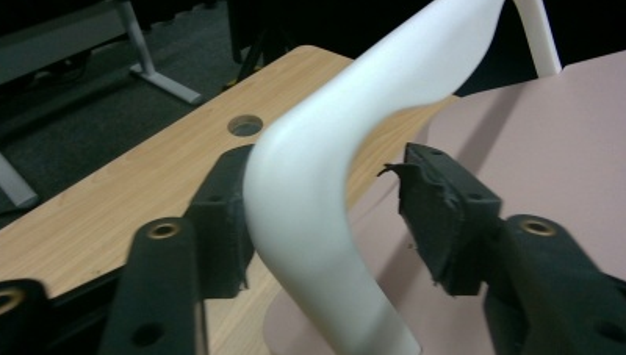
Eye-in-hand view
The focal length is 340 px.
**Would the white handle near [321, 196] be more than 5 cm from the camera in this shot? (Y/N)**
Y

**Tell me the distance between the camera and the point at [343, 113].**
9.3 cm

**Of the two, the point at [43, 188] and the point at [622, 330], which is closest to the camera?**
The point at [622, 330]

